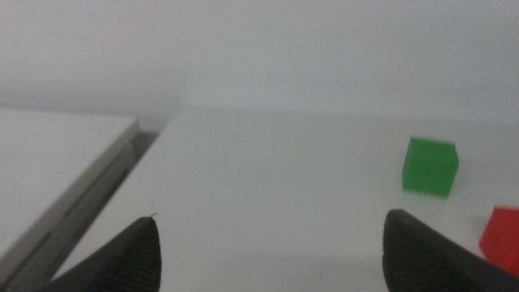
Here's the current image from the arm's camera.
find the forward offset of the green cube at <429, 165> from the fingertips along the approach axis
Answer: About 28.3 cm
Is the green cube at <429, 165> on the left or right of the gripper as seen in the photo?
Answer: Right
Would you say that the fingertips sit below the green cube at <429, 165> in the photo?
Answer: Yes
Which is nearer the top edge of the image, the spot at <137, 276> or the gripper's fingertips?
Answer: The gripper's fingertips
